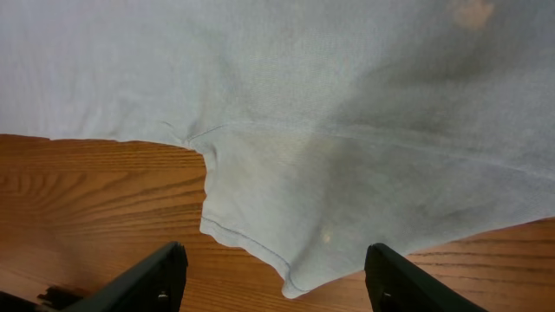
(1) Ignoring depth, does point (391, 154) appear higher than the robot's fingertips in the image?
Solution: Yes.
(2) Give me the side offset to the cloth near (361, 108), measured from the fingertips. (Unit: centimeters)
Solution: Roughly 4.8 centimeters right.
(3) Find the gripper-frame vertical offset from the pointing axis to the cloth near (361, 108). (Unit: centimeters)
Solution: It's 2.9 centimeters up in the gripper's frame.
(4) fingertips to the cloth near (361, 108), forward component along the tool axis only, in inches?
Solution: About 3.3 inches, forward only.
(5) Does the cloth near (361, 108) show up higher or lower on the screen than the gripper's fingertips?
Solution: In the photo, the cloth near (361, 108) appears higher than the gripper's fingertips.
